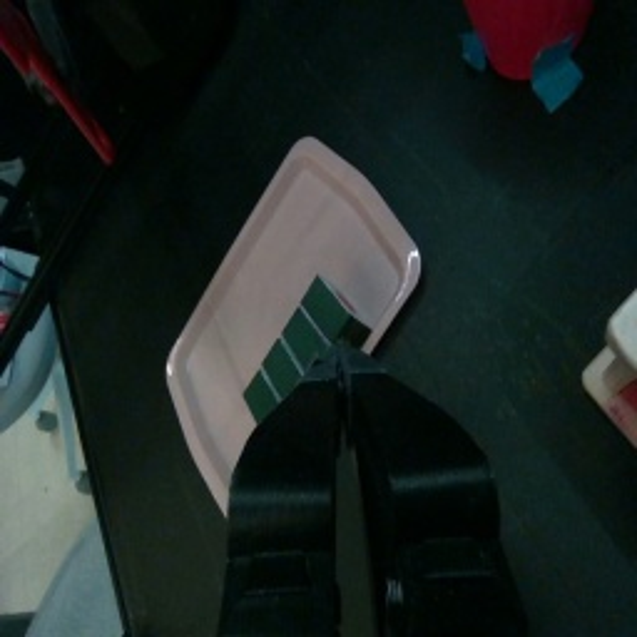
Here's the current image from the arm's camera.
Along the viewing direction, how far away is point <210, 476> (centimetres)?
Roughly 32.6 centimetres.
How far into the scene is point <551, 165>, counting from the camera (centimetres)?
The camera is 24.4 centimetres from point <551, 165>.
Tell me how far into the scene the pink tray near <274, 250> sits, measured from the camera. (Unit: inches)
I'd estimate 13.4 inches.
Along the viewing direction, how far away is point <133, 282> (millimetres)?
Around 437 millimetres.
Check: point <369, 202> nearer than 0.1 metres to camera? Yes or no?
no
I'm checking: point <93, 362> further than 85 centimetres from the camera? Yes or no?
no
